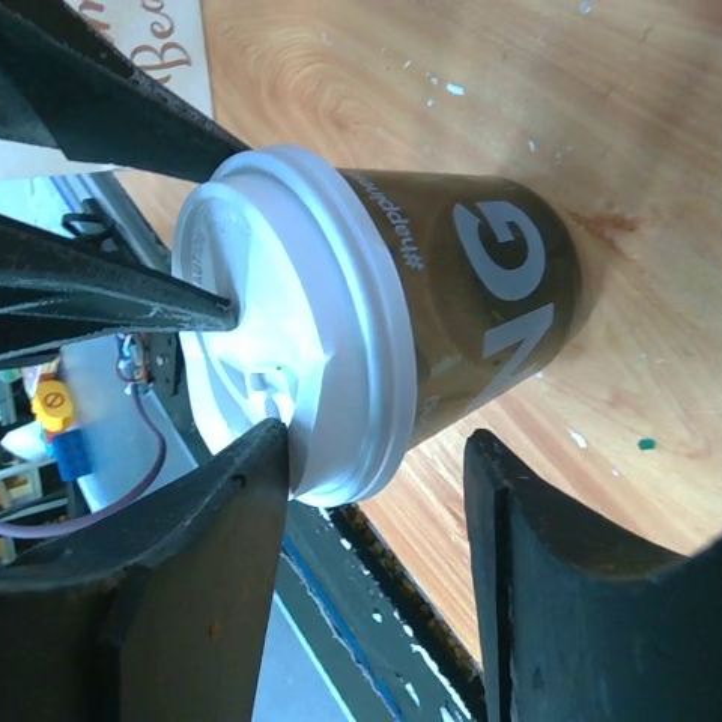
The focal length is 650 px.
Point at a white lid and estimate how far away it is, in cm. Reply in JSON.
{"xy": [282, 248], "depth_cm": 13.0}
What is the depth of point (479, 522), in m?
0.11
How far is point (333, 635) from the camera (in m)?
0.40
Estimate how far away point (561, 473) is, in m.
0.23
